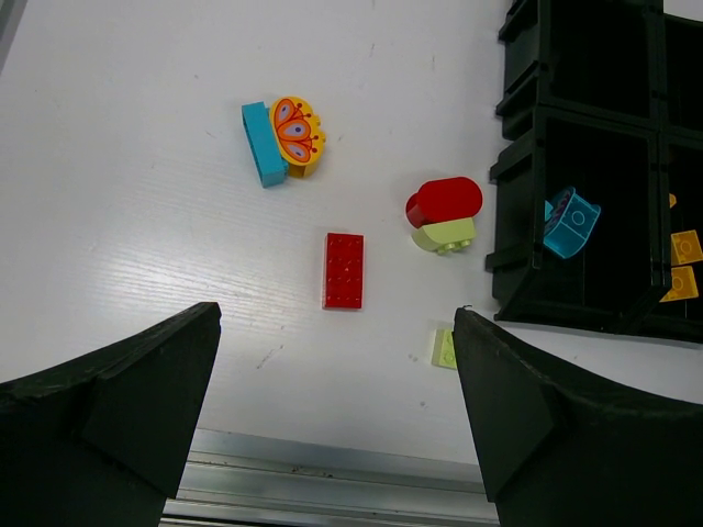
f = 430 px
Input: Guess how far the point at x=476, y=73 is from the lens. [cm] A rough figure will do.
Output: 44 cm.
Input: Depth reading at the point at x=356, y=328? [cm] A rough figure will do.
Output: 38 cm.
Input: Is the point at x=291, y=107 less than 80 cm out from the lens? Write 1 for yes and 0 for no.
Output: 1
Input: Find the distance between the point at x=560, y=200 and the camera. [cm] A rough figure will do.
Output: 40 cm.
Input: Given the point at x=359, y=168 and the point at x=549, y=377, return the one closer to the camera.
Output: The point at x=549, y=377.
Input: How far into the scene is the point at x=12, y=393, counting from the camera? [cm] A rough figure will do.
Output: 7 cm.
